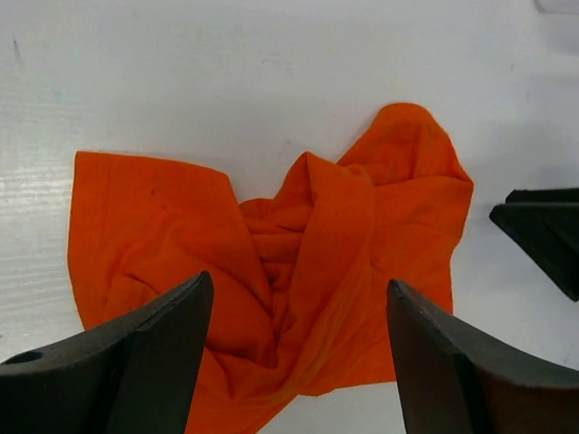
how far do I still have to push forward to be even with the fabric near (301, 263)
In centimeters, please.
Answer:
Around 7.9 centimeters
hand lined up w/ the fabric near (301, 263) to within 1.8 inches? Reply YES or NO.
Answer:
NO
